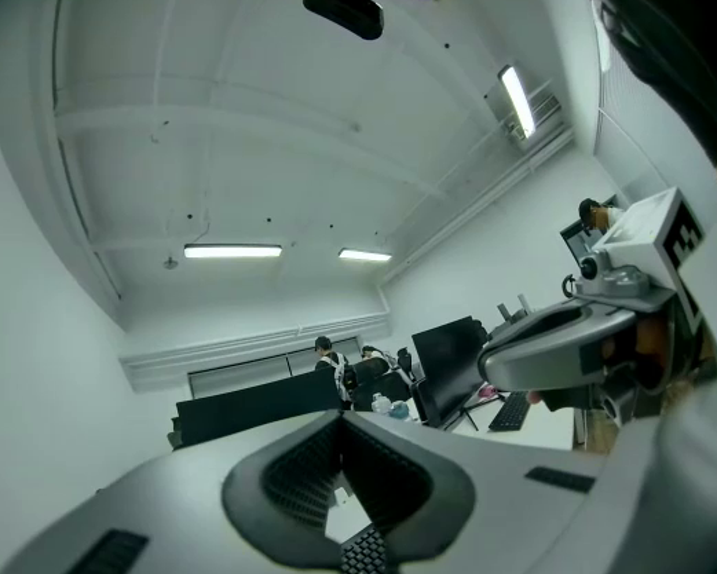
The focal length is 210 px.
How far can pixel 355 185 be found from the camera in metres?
2.88

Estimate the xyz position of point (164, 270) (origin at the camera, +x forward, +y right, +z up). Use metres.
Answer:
(2.332, -2.901, 0.324)

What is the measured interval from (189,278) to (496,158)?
18.127ft

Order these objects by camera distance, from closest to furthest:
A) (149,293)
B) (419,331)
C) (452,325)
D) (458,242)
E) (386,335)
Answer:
(452,325)
(149,293)
(458,242)
(419,331)
(386,335)

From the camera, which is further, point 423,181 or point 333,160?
point 423,181

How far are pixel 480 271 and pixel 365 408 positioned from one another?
312.5 cm

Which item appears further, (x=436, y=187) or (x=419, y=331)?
(x=419, y=331)

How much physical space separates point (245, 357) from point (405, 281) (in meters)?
3.60

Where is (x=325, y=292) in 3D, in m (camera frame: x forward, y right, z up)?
(4.270, -0.687, -0.109)

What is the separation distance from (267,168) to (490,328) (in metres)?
4.07

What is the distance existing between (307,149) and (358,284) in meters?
3.25

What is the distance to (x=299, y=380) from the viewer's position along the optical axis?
28.64 inches

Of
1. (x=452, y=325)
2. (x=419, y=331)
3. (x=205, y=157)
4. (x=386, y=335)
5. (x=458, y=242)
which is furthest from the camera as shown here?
(x=386, y=335)

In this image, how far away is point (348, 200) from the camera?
3.09 metres

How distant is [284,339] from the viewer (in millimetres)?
3215

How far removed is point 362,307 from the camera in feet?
15.24

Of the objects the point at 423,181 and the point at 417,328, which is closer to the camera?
the point at 423,181

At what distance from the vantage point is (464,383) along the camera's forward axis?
839 millimetres

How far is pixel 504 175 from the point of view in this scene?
276.9 centimetres

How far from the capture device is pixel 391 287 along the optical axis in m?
4.92

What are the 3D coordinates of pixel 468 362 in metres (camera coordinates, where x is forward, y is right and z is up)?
(0.927, 0.547, -0.357)

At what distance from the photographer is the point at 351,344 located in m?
4.54

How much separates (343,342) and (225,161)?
12.762ft
